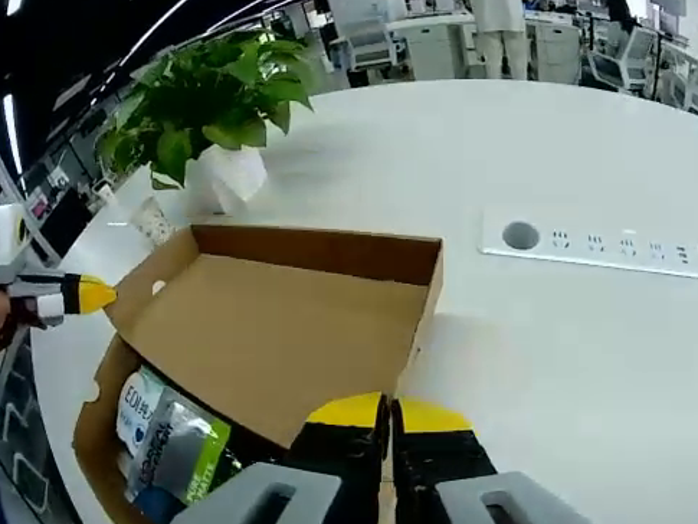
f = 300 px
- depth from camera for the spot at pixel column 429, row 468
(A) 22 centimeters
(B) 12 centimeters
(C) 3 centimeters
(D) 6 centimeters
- (D) 6 centimeters
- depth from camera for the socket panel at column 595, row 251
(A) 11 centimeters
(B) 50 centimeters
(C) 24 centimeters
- (C) 24 centimeters
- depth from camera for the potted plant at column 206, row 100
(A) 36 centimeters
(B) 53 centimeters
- (A) 36 centimeters
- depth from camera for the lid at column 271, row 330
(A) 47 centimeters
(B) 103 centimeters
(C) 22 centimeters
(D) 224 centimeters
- (C) 22 centimeters
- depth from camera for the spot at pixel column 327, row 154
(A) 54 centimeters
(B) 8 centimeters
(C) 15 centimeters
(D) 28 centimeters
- (A) 54 centimeters
